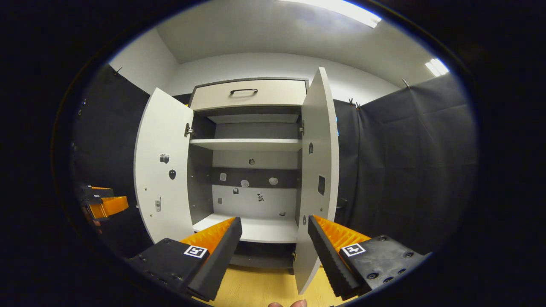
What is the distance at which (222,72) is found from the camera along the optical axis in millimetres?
1212

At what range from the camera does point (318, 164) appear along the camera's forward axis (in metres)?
0.298

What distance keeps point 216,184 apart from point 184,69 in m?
1.846

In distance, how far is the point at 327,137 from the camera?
0.242 metres

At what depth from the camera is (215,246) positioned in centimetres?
7.9

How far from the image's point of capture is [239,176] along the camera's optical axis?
30.09 inches

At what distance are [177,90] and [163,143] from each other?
1400 millimetres

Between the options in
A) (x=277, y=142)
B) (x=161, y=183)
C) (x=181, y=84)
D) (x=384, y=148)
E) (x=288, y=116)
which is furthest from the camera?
(x=181, y=84)

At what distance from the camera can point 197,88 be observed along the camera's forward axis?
1.641ft

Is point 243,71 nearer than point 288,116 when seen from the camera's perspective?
No

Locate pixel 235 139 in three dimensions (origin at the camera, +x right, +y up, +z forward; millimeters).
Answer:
(-146, 75, 505)

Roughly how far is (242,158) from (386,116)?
1.175m

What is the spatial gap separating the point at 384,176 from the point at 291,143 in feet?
2.641

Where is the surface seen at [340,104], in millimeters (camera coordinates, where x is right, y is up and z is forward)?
(638, 571, 1118)

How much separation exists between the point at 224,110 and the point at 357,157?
1080 millimetres

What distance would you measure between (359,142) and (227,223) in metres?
1.266

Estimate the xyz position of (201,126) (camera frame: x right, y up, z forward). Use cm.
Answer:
(-36.6, 17.1, 60.3)

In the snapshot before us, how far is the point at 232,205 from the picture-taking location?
0.740 metres

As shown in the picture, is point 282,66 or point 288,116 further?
point 282,66

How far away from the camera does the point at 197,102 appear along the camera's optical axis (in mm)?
489

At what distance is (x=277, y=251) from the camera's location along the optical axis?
1.845 feet

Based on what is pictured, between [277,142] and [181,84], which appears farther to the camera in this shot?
[181,84]

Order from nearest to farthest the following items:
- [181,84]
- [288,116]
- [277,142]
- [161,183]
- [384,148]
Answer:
[161,183] → [277,142] → [288,116] → [384,148] → [181,84]
